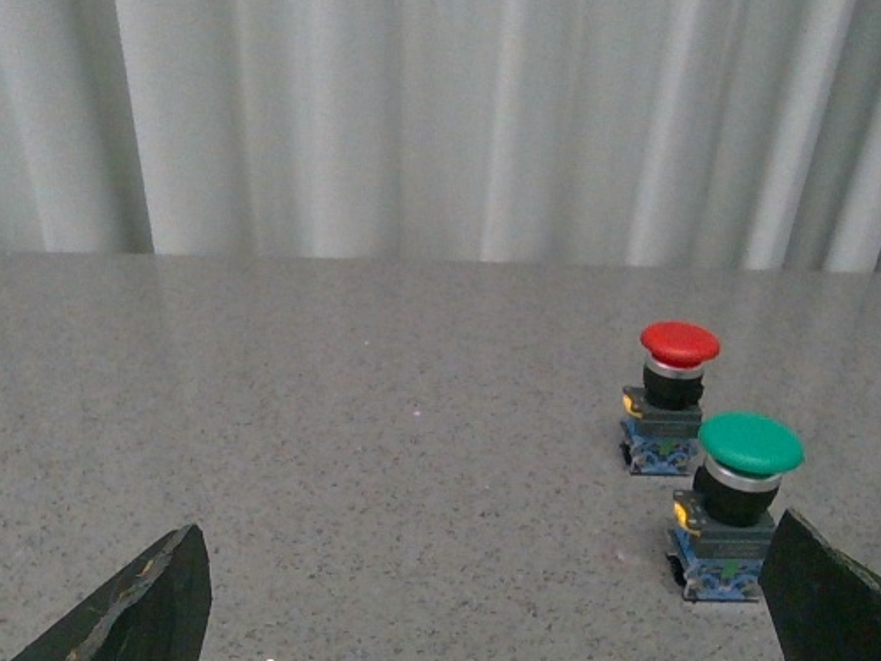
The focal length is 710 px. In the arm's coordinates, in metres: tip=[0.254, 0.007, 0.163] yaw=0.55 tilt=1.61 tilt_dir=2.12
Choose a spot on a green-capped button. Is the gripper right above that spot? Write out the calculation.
Green-capped button: pixel (735, 522)
Spot straight below the gripper: below the image
Gap right in the image ≈ 0.122 m
Gap up in the image ≈ 0.142 m
Image right, in the arm's axes = (cos(yaw), sin(yaw)) = (cos(0.55), sin(0.55)) = (0.853, 0.523)
Image up, in the arm's axes = (-sin(yaw), cos(yaw)) = (-0.523, 0.853)
Move = gap right * image right + gap up * image up = 0.122 * (0.853, 0.523) + 0.142 * (-0.523, 0.853) = (0.030, 0.185) m
Goal = tip + move = (0.254, 0.007) + (0.030, 0.185) = (0.284, 0.192) m
Length of the move = sqrt(0.030^2 + 0.185^2) = 0.187 m
Lined up (within 0.02 m)? 0.187 >= 0.02, so no
